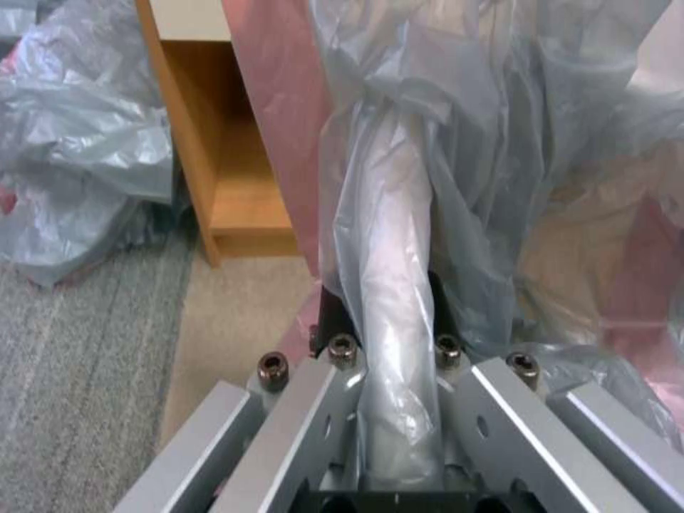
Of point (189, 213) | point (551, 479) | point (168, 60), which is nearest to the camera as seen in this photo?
point (551, 479)

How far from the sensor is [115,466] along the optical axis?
0.40 metres

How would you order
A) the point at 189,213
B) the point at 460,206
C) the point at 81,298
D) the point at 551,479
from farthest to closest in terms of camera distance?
the point at 189,213 → the point at 81,298 → the point at 460,206 → the point at 551,479

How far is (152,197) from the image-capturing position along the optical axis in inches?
16.10

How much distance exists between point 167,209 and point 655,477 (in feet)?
1.96

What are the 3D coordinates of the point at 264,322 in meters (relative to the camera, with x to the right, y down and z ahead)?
(-0.111, 0.071, 0.493)

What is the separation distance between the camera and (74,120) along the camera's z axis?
1.255 feet

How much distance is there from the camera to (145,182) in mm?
392

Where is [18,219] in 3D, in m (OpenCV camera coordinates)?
(-0.429, -0.036, 0.457)

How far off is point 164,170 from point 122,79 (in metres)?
0.12

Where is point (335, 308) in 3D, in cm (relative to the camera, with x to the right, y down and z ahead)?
(-0.2, 1.3, 11.8)

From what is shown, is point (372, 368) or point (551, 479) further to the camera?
point (372, 368)

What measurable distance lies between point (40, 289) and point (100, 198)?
0.499ft

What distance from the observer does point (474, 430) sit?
0.09 meters

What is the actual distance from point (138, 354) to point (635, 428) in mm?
525

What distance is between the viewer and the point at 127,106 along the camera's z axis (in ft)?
1.31

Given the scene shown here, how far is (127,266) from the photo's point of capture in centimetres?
52.7

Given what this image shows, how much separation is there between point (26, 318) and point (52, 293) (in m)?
0.04

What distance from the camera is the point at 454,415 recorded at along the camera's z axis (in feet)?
0.31

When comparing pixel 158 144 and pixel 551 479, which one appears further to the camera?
pixel 158 144

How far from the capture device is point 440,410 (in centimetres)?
9.5

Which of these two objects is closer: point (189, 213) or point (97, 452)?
point (97, 452)

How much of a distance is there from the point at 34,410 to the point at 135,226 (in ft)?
0.69
